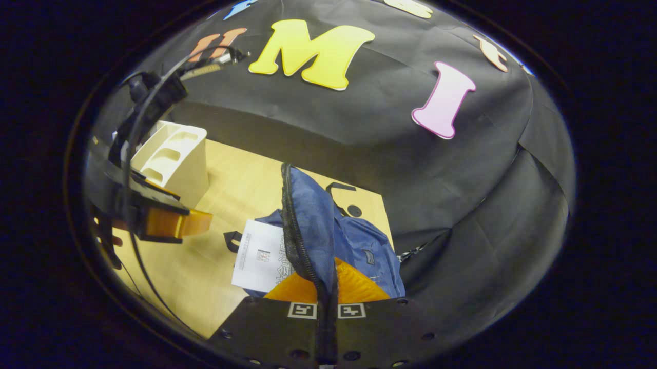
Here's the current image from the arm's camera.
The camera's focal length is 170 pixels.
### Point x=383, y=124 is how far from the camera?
46.1 cm

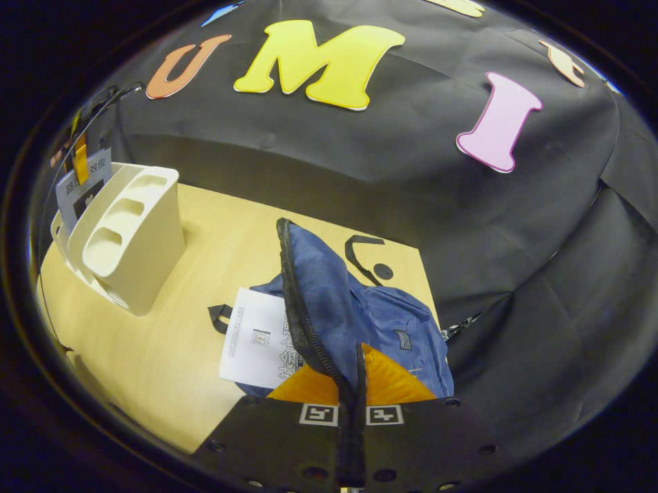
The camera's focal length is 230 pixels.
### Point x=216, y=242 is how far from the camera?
49.5 cm

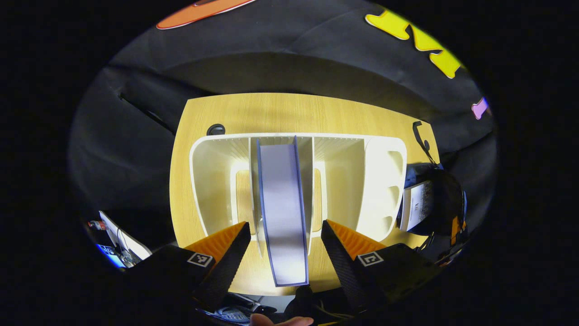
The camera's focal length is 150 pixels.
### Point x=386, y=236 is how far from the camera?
19.6 cm

